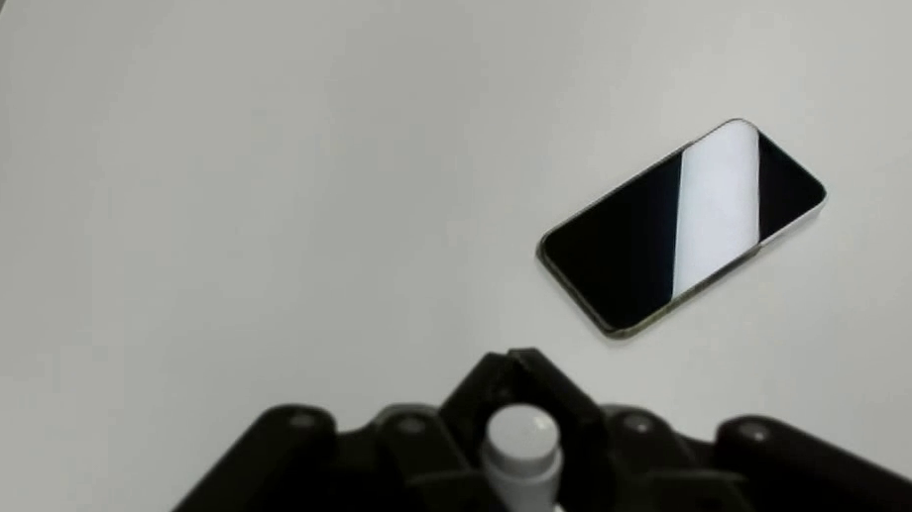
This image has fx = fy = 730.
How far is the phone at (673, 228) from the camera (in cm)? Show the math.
Physical size: about 15.0 cm
Edges: (572, 296), (786, 155)
Size in the image = sqrt((786 - 572)^2 + (296 - 155)^2) = 256 px
Depth = focal length * physical size / size in the image = 730 * 15.0 / 256 = 42.8 cm
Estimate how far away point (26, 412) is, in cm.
42.1
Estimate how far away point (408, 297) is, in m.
0.417
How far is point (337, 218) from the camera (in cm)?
44.7
